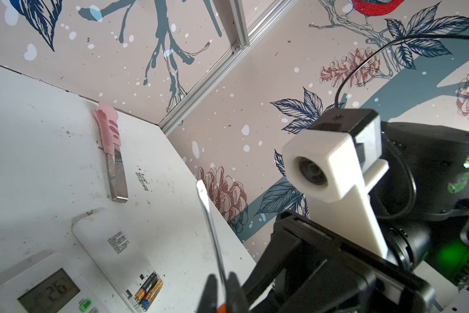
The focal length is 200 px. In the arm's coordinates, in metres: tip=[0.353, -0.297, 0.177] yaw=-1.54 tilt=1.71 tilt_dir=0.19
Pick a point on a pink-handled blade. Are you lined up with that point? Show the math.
Pink-handled blade: pixel (112, 159)
Where the gripper would land, going straight down: below the picture
Offset right in the picture: about -0.128 m
Offset up in the picture: about 0.274 m
Picture right, in the arm's axes = (cos(yaw), sin(yaw)) = (cos(-1.54), sin(-1.54)) = (0.031, -1.000)
Picture up, in the arm's axes = (-sin(yaw), cos(yaw)) = (1.000, 0.031)
Move = offset right * picture right + offset up * picture up = -0.128 * (0.031, -1.000) + 0.274 * (1.000, 0.031) = (0.270, 0.136) m
Goal = tip + move = (0.353, -0.297) + (0.270, 0.136) = (0.623, -0.161) m
Distance to move = sqrt(0.270^2 + 0.136^2) = 0.302 m
Lined up (within 0.02 m)? 0.302 >= 0.02, so no
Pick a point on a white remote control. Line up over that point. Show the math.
White remote control: pixel (113, 249)
Where the gripper would land, going straight down: below the picture
Offset right in the picture: about -0.031 m
Offset up in the picture: about 0.134 m
Picture right, in the arm's axes = (cos(yaw), sin(yaw)) = (cos(-1.54), sin(-1.54)) = (0.031, -1.000)
Picture up, in the arm's axes = (-sin(yaw), cos(yaw)) = (1.000, 0.031)
Move = offset right * picture right + offset up * picture up = -0.031 * (0.031, -1.000) + 0.134 * (1.000, 0.031) = (0.133, 0.035) m
Goal = tip + move = (0.353, -0.297) + (0.133, 0.035) = (0.486, -0.262) m
Distance to move = sqrt(0.133^2 + 0.035^2) = 0.138 m
Lined up already (within 0.02 m)? 0.138 >= 0.02, so no
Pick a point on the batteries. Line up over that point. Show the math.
Batteries: pixel (148, 290)
Where the gripper would land, going straight down: below the picture
Offset right in the picture: about 0.034 m
Offset up in the picture: about 0.128 m
Picture right, in the arm's axes = (cos(yaw), sin(yaw)) = (cos(-1.54), sin(-1.54)) = (0.031, -1.000)
Picture up, in the arm's axes = (-sin(yaw), cos(yaw)) = (1.000, 0.031)
Move = offset right * picture right + offset up * picture up = 0.034 * (0.031, -1.000) + 0.128 * (1.000, 0.031) = (0.129, -0.030) m
Goal = tip + move = (0.353, -0.297) + (0.129, -0.030) = (0.482, -0.327) m
Distance to move = sqrt(0.129^2 + (-0.030)^2) = 0.132 m
Lined up already (within 0.02 m)? 0.132 >= 0.02, so no
